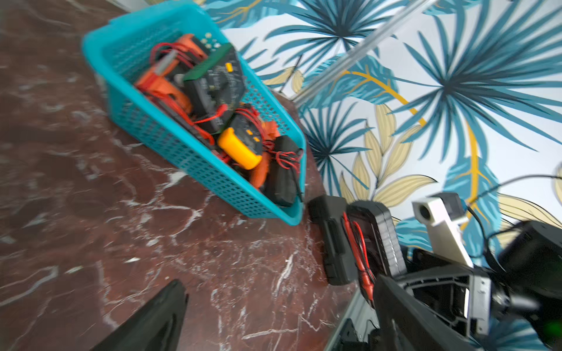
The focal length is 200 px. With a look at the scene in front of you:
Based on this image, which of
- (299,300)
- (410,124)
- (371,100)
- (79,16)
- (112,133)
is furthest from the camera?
(371,100)

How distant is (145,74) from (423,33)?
79.0 cm

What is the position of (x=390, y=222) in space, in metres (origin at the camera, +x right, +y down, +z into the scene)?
(0.129, 0.053, 0.232)

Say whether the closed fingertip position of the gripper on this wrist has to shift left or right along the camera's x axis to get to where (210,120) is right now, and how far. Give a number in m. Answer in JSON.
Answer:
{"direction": "left", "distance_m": 0.096}

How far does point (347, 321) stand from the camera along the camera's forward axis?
0.539 m

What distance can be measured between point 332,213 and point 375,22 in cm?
60.8

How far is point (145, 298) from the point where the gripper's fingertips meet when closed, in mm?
232

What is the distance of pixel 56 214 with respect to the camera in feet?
0.673

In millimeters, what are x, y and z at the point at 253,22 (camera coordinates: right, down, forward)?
(-70, -366, 507)

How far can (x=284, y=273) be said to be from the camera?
43.3cm

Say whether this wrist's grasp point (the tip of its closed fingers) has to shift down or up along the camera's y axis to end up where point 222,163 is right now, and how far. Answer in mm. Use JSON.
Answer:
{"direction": "up", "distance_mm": 64}

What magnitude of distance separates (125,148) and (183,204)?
4.25 inches

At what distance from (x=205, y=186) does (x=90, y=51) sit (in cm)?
21.3

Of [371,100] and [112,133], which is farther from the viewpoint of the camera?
[371,100]

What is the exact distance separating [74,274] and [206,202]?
17.4cm

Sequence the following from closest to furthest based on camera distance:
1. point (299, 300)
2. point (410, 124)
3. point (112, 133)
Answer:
point (112, 133) < point (299, 300) < point (410, 124)

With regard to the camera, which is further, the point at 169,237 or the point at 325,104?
the point at 325,104

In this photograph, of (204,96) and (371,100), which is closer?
(204,96)

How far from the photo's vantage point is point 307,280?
0.484 meters

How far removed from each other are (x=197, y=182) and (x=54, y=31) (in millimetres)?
261

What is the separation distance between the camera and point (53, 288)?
0.187m

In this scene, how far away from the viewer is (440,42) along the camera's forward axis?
60.2cm

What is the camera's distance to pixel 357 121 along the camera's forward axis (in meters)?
0.746

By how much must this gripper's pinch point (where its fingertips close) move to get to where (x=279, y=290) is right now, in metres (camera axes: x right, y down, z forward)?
(-0.002, 0.173, 0.310)

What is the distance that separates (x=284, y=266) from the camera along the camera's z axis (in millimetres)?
440

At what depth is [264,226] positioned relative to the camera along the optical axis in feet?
1.429

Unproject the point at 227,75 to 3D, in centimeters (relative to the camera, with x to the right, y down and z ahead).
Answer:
(-8.6, -15.0, 32.0)
